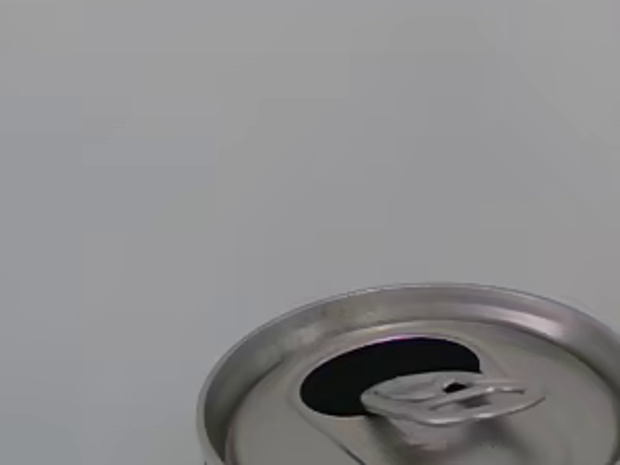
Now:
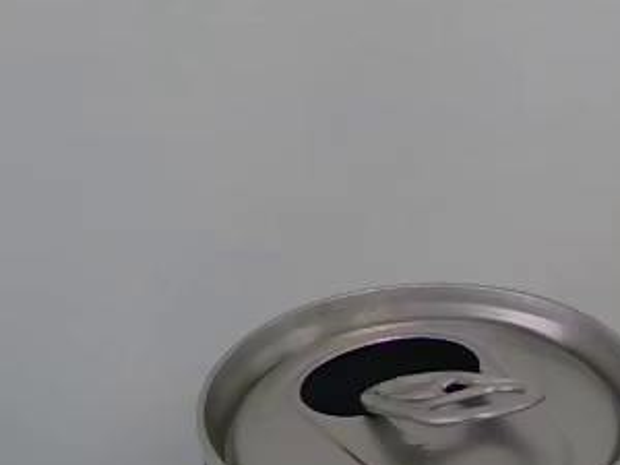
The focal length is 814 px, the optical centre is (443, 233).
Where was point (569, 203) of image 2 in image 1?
[615, 171]
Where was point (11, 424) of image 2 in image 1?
[208, 347]
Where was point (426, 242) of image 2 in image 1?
[504, 205]
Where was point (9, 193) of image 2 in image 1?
[211, 177]
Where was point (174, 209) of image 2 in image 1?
[322, 185]
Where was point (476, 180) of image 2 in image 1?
[542, 156]
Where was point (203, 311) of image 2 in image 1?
[341, 261]
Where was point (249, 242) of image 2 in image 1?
[374, 209]
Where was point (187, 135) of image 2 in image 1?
[331, 130]
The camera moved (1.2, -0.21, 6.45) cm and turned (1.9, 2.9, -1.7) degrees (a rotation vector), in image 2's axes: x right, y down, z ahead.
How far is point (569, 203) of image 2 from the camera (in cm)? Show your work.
Same point in image 1: (615, 171)
Lens distortion: small
Corrected for the turn = (615, 171) rotated by (-1.9, -2.9, 1.7) degrees = (573, 203)
Shift in x = 573 - 569 = 4 px, too small to triangulate
Depth by eye ≈ 24.2 cm
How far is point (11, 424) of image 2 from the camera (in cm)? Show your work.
Same point in image 1: (208, 347)
Lens distortion: small
Corrected for the turn = (208, 347) rotated by (-1.9, -2.9, 1.7) degrees = (158, 369)
Shift in x = 158 - 11 = 147 px
Pixels from centre = 158 - 443 = -285 px
Depth = (focal length · move right - pixels from centre · move ahead) / shift = (814 · 1.2 - (-285) · 6.45) / 147 = (976.8 - (-1838.25)) / 147 = 2815.05 / 147 = 19.2 cm
